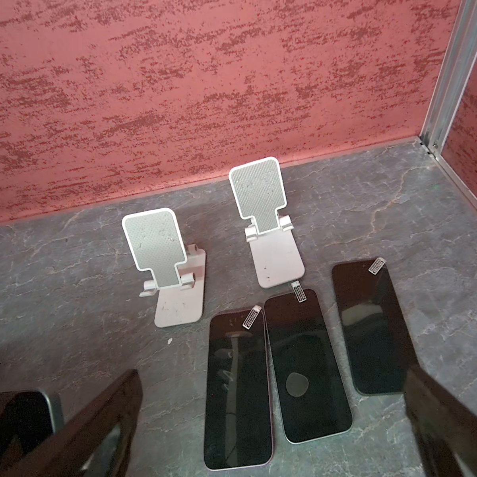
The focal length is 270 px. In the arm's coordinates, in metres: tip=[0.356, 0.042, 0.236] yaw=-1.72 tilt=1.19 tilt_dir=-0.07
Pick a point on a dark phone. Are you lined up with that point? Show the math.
Dark phone: at (317, 414)
Spot straight below the gripper: (310, 449)
Offset right in the image ≈ 0.008 m
Offset up in the image ≈ 0.026 m
Image right, in the arm's axes = (cos(yaw), sin(yaw)) = (cos(-1.72), sin(-1.72)) = (-0.149, -0.989)
Image up, in the arm's axes = (-sin(yaw), cos(yaw)) = (0.989, -0.149)
Move = offset right * image right + offset up * image up = 0.008 * (-0.149, -0.989) + 0.026 * (0.989, -0.149) = (0.025, -0.012) m
New position = tip + move = (0.356, 0.042) + (0.025, -0.012) = (0.381, 0.030) m
Distance to move = sqrt(0.025^2 + (-0.012)^2) = 0.028 m
Lined up (within 0.02 m)? 0.028 >= 0.02, so no
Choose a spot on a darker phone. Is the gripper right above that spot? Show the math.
Darker phone: at (377, 338)
Spot straight below the gripper: (310, 449)
Offset right in the image ≈ 0.085 m
Offset up in the image ≈ 0.095 m
Image right, in the arm's axes = (cos(yaw), sin(yaw)) = (cos(-1.72), sin(-1.72)) = (-0.149, -0.989)
Image up, in the arm's axes = (-sin(yaw), cos(yaw)) = (0.989, -0.149)
Move = offset right * image right + offset up * image up = 0.085 * (-0.149, -0.989) + 0.095 * (0.989, -0.149) = (0.081, -0.098) m
New position = tip + move = (0.356, 0.042) + (0.081, -0.098) = (0.437, -0.056) m
Distance to move = sqrt(0.081^2 + (-0.098)^2) = 0.127 m
Lined up (within 0.02 m)? 0.127 >= 0.02, so no
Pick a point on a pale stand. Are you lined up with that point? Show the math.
Pale stand: at (176, 262)
Spot straight below the gripper: (310, 449)
Offset right in the image ≈ -0.149 m
Offset up in the image ≈ 0.171 m
Image right, in the arm's axes = (cos(yaw), sin(yaw)) = (cos(-1.72), sin(-1.72)) = (-0.149, -0.989)
Image up, in the arm's axes = (-sin(yaw), cos(yaw)) = (0.989, -0.149)
Move = offset right * image right + offset up * image up = -0.149 * (-0.149, -0.989) + 0.171 * (0.989, -0.149) = (0.191, 0.122) m
New position = tip + move = (0.356, 0.042) + (0.191, 0.122) = (0.547, 0.164) m
Distance to move = sqrt(0.191^2 + 0.122^2) = 0.227 m
Lined up (within 0.02 m)? 0.227 >= 0.02, so no
